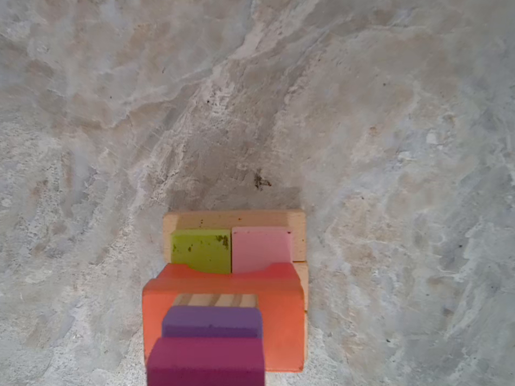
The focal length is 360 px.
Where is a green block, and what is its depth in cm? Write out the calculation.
Location: (202, 248)
Edges: (171, 251), (230, 251)
Span in pixels = 230 - 171 = 59 px
Real span ≈ 2.9 cm
Depth = focal length * real span / span in pixels = 360 * 2.9 / 59 = 17.7 cm
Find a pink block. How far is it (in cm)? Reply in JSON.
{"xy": [205, 374], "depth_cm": 9.0}
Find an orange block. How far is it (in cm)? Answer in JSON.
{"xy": [274, 285], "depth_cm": 14.1}
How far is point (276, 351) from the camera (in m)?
0.133
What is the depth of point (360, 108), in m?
0.194
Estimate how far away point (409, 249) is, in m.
0.200
